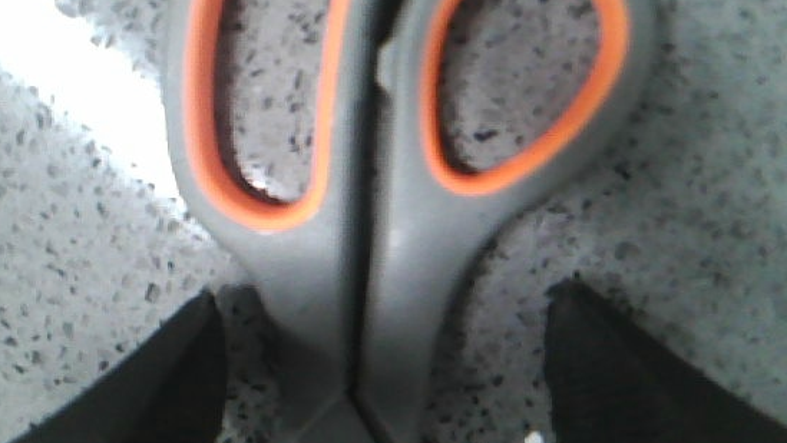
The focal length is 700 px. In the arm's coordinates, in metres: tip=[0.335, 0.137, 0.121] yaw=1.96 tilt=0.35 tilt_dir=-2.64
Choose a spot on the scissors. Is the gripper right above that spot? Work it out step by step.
Scissors: at (359, 270)
Going straight down, the gripper lands at: (395, 339)
Gap right in the image ≈ -0.006 m
Gap up in the image ≈ 0.012 m
Image right, in the arm's axes = (cos(yaw), sin(yaw)) = (cos(1.96), sin(1.96)) = (-0.379, 0.925)
Image up, in the arm's axes = (-sin(yaw), cos(yaw)) = (-0.925, -0.379)
Move = gap right · image right + gap up · image up = -0.006 · (-0.379, 0.925) + 0.012 · (-0.925, -0.379) = (-0.009, -0.010) m
Goal = tip + move = (0.335, 0.137) + (-0.009, -0.010) = (0.326, 0.127) m
Distance to move = √((-0.009)² + (-0.010)²) = 0.013 m
Lined up (within 0.02 m)? 0.013 < 0.02, so yes
